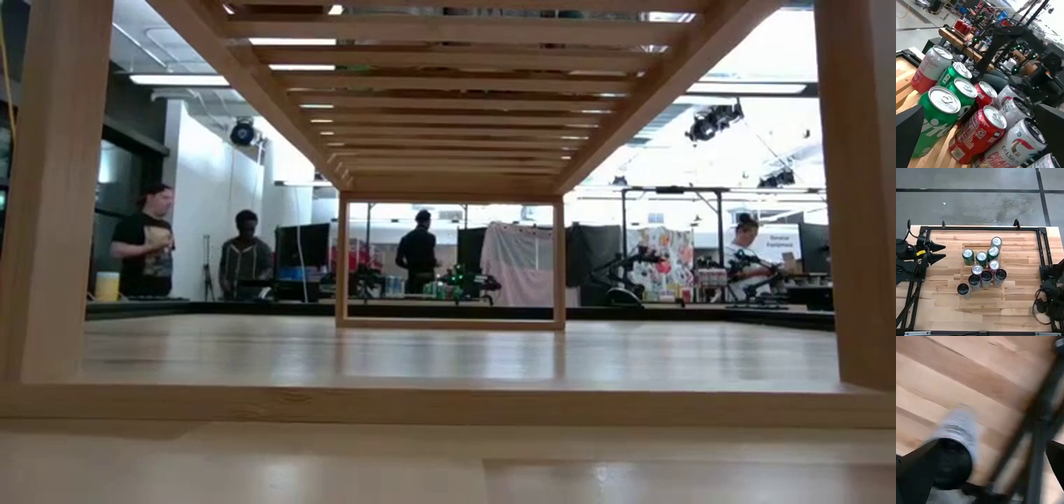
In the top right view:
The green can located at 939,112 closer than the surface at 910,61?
yes
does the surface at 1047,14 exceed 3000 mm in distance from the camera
yes
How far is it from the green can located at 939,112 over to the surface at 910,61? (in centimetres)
67.3 cm
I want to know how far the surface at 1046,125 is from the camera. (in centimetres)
9.7 cm
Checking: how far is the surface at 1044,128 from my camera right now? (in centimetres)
9.9 cm
